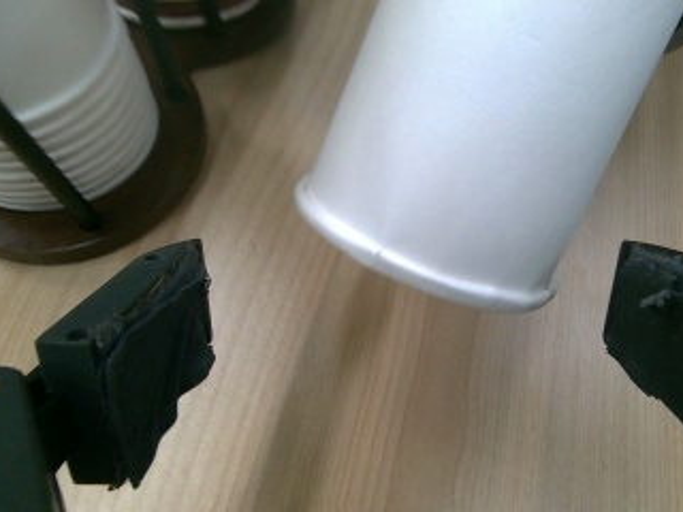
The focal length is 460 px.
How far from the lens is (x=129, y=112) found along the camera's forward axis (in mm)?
161

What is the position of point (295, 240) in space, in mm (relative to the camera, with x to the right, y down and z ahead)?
(-18, -6, 185)

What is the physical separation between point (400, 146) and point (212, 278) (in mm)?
111

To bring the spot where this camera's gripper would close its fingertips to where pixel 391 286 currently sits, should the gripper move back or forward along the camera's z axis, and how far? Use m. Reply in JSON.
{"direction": "forward", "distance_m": 0.067}

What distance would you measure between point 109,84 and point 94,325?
0.363 feet

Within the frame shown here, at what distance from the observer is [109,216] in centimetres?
17.1

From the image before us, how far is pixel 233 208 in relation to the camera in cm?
18.9

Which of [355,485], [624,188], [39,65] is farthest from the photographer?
[624,188]

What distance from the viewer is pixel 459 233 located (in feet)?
0.29

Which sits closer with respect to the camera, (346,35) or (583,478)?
(583,478)

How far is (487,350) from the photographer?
0.566 ft

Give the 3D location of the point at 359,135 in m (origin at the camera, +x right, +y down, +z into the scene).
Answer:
(0.004, -0.024, 0.092)

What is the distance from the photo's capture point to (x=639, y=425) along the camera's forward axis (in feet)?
0.54

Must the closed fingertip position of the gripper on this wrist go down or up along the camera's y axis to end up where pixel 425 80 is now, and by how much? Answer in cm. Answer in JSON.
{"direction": "up", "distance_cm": 3.9}

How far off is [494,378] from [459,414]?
0.02 meters

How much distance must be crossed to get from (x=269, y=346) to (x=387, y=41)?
114 mm

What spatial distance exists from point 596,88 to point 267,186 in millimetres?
136

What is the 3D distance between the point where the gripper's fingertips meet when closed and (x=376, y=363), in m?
0.06

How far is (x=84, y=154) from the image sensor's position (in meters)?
0.15

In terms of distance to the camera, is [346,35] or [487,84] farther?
[346,35]

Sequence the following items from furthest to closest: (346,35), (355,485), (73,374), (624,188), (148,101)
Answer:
1. (346,35)
2. (624,188)
3. (148,101)
4. (355,485)
5. (73,374)

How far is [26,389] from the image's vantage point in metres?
0.06

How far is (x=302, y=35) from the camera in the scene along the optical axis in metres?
0.23

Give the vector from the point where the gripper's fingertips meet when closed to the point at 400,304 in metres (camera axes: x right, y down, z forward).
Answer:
(0.008, 0.011, 0.064)

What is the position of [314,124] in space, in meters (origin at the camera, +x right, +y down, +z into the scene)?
(-0.012, -0.059, 0.208)

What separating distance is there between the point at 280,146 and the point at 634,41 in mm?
146
